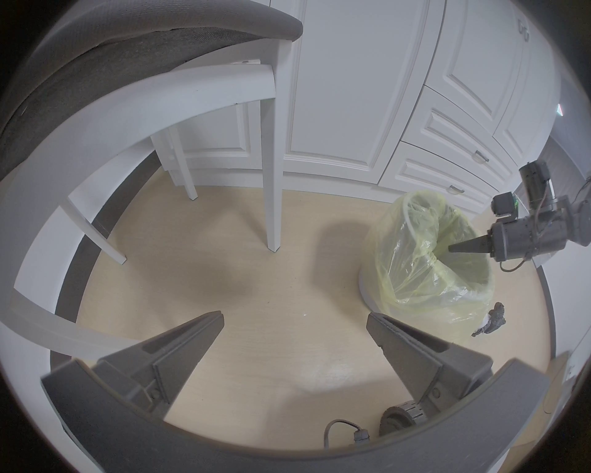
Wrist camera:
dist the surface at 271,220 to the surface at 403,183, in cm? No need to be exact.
52
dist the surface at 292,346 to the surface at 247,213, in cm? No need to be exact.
40
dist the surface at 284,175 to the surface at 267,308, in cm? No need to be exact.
42
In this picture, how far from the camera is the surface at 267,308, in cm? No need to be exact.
34
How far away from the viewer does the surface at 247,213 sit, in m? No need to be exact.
0.50
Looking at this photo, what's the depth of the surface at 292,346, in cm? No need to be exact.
30
